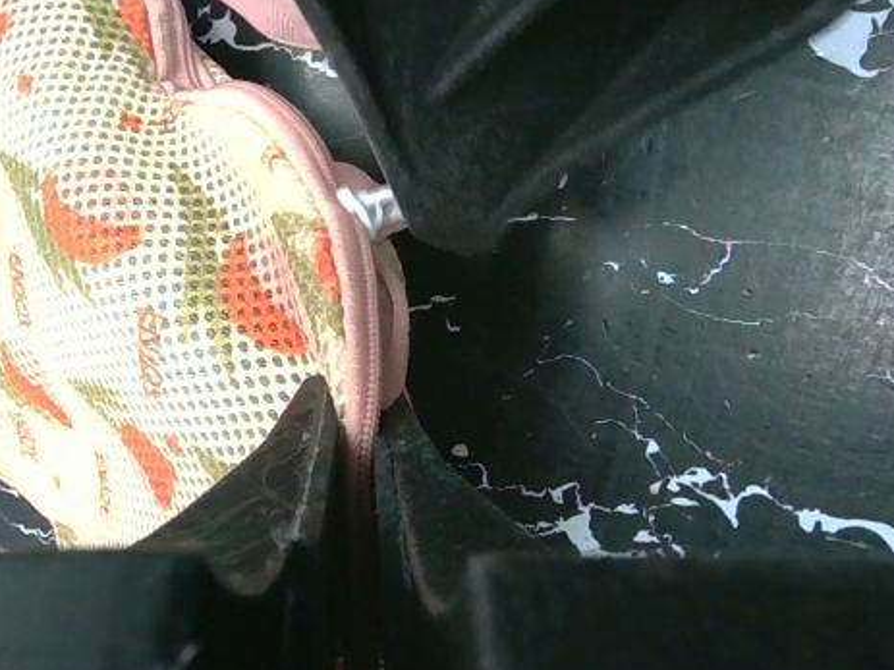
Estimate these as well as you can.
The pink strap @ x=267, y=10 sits fourteen centimetres from the gripper's fingertips.
